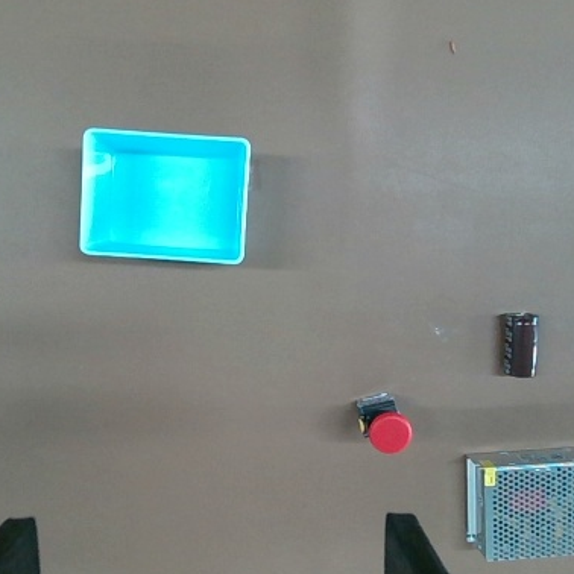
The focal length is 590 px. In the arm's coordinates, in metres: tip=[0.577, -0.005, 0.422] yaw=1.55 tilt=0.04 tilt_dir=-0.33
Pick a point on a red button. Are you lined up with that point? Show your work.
Red button: pixel (391, 430)
Where the gripper would land: (247, 314)
Offset right in the picture ≈ 0.128 m
Offset up in the picture ≈ -0.096 m
Picture right, in the arm's axes = (cos(yaw), sin(yaw)) = (cos(1.55), sin(1.55)) = (0.021, 1.000)
Picture up, in the arm's axes = (-sin(yaw), cos(yaw)) = (-1.000, 0.021)
Move = offset right × picture right + offset up × picture up = 0.128 × (0.021, 1.000) + (-0.096) × (-1.000, 0.021) = (0.099, 0.126) m
Target = tip + move = (0.577, -0.005) + (0.099, 0.126) = (0.676, 0.121) m
Distance to move = √(0.099² + 0.126²) = 0.160 m
Lined up (within 0.02 m)? 0.160 ≥ 0.02, so no
